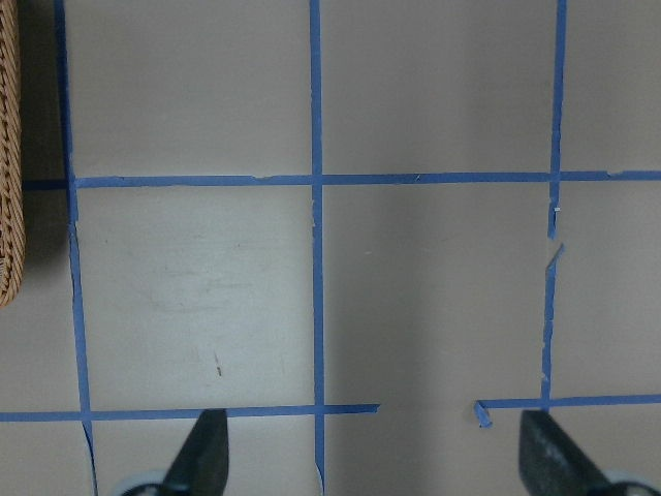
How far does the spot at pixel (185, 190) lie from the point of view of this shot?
18.6 inches.
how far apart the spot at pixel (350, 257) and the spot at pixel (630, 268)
11.5 inches.
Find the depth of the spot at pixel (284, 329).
19.4 inches.
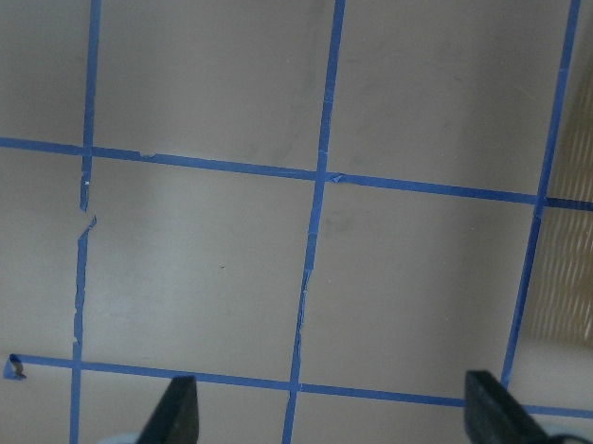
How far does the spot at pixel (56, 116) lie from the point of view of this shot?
17.9 inches.
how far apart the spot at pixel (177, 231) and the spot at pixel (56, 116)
6.7 inches.
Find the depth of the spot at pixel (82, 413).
19.8 inches.
